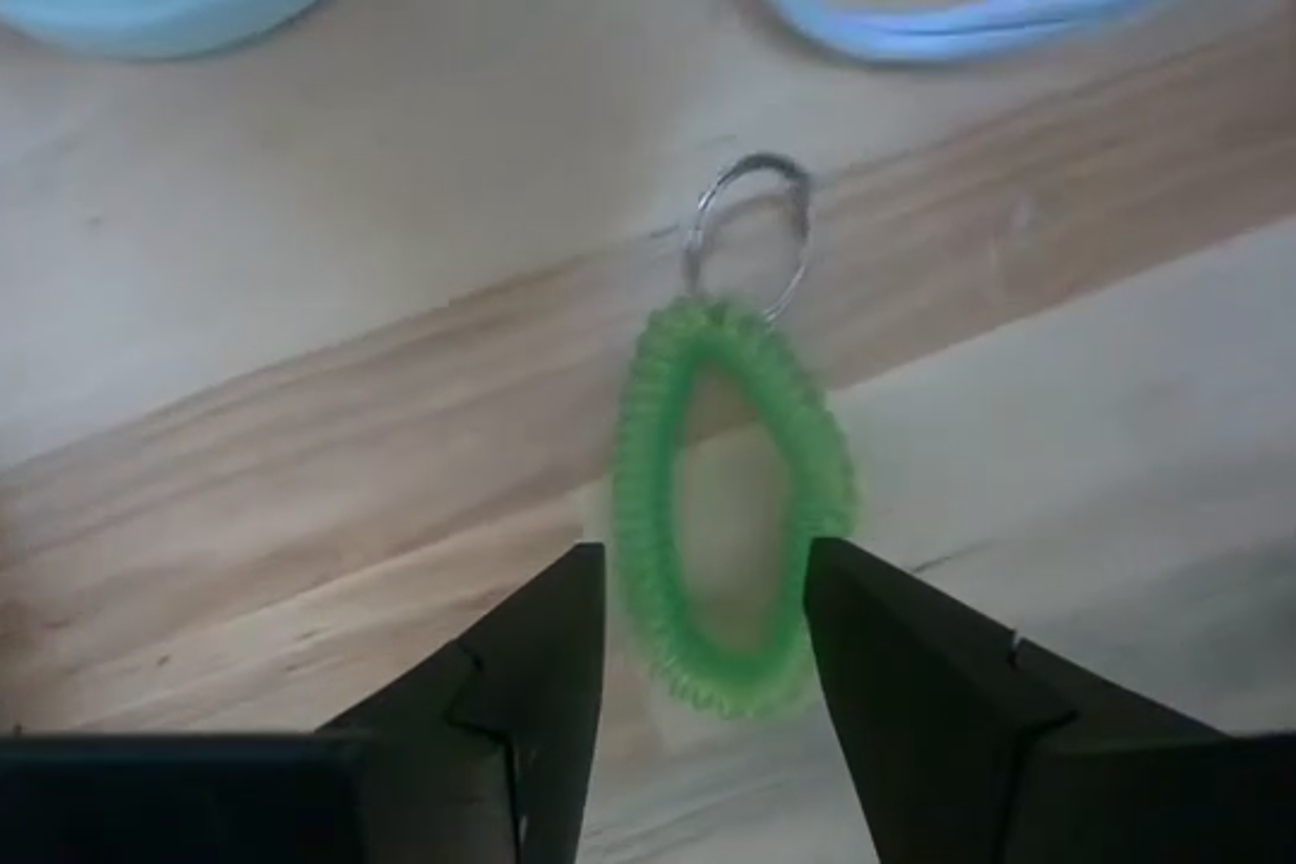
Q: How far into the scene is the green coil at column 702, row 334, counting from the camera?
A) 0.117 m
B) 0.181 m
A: A
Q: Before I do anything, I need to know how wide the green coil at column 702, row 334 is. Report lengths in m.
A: 0.036 m
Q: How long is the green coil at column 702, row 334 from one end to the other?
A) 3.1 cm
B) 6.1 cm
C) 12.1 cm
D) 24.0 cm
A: B
